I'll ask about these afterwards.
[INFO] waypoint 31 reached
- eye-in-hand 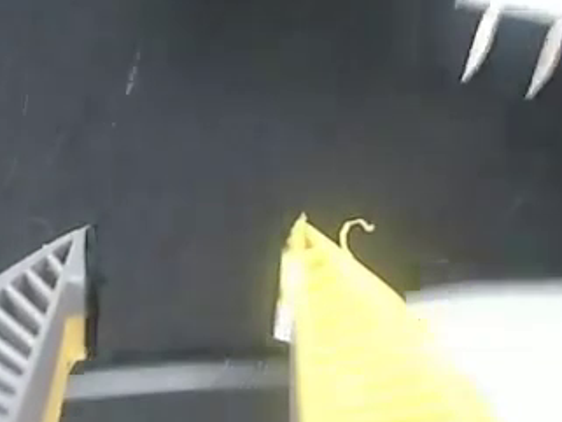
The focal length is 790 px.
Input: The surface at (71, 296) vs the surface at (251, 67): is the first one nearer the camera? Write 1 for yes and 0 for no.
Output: 1
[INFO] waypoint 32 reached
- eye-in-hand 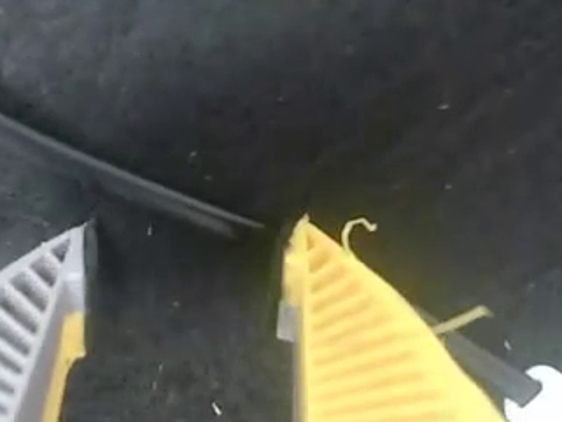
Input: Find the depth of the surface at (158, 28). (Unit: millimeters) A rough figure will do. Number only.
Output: 99
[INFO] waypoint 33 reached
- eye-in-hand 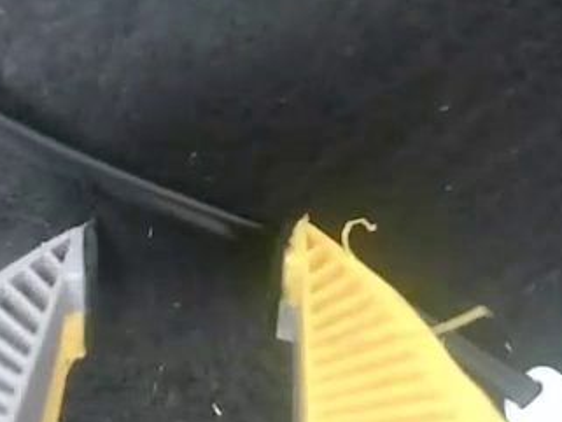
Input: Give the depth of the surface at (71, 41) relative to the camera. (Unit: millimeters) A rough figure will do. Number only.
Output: 98
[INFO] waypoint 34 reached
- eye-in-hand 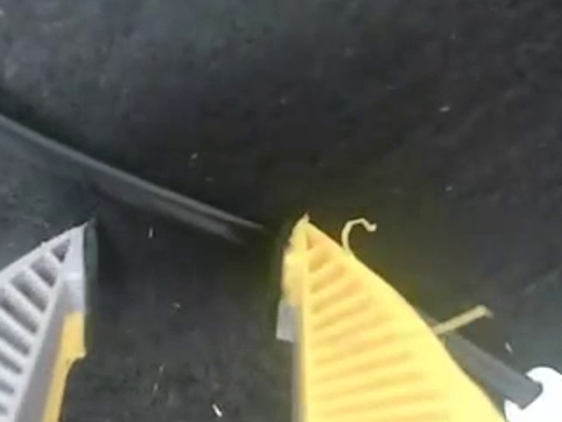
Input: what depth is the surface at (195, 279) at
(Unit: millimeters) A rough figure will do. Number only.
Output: 120
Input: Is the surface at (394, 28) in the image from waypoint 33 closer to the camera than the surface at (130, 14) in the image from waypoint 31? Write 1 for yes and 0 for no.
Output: 1
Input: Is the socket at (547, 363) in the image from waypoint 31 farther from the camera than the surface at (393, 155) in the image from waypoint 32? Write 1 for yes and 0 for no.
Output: 1
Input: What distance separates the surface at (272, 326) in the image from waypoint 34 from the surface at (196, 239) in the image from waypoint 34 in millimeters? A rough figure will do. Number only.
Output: 20
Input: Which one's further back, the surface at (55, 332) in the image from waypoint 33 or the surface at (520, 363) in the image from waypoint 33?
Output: surface at (520, 363) in the image from waypoint 33
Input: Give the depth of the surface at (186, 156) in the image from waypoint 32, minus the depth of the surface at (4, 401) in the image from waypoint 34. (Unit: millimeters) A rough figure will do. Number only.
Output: 21
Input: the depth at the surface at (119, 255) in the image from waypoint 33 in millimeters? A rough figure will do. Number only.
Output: 115
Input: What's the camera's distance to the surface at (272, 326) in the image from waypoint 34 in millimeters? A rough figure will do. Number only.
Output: 126
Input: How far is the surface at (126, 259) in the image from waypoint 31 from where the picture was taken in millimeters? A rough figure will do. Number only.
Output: 170
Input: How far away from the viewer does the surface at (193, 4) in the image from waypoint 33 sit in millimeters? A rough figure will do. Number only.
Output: 98
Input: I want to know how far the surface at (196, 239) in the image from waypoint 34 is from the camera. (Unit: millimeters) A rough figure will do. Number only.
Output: 116
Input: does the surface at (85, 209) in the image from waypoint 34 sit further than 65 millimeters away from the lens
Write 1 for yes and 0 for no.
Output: 1
